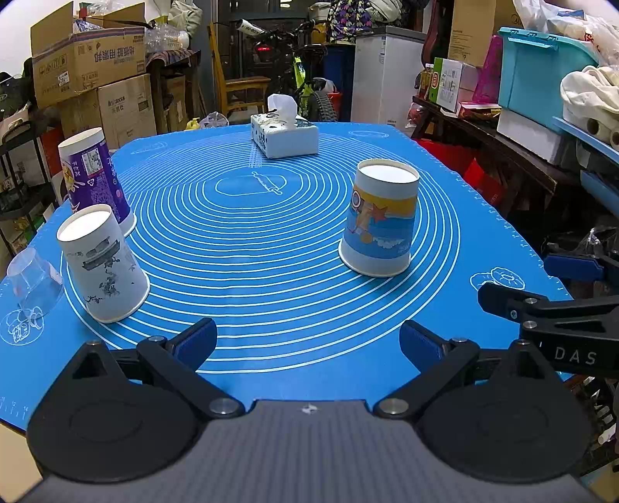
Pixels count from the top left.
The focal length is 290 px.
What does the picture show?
A black gripper in front of a blue mat with paper cups, a clear cup and a tissue box on it, in a cluttered room.
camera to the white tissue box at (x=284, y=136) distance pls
About 428 millimetres.
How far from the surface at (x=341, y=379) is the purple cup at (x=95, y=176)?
About 290 millimetres.
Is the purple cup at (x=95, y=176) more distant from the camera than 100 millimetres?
Yes.
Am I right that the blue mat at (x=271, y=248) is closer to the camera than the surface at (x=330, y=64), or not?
Yes.
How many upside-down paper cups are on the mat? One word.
Three
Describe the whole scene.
A black gripper faces a table covered by a blue mat with white concentric rings. Upturned printed paper cups, a clear plastic cup and a tissue box sit on the mat. The cluttered room behind holds cardboard boxes, a wooden chair, a bicycle and storage bins.
